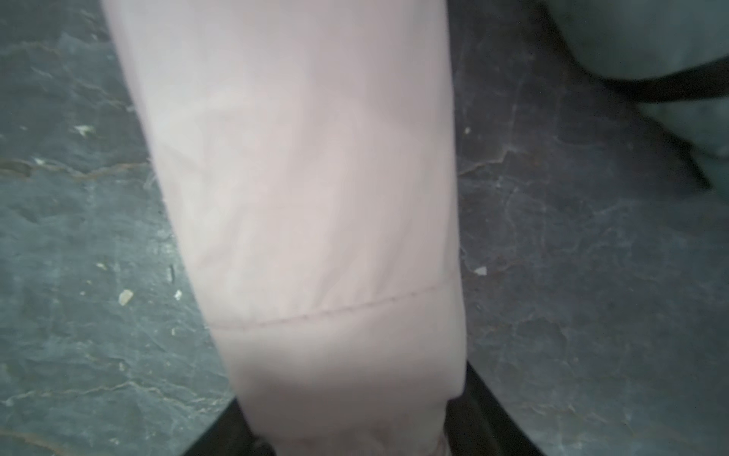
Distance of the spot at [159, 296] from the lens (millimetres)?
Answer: 94 mm
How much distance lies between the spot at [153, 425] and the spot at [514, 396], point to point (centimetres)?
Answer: 14.6 cm
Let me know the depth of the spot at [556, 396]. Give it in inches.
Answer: 4.1 in
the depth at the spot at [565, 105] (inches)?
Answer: 3.4 in
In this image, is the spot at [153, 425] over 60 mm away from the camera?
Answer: yes
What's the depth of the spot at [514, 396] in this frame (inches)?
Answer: 4.1 in
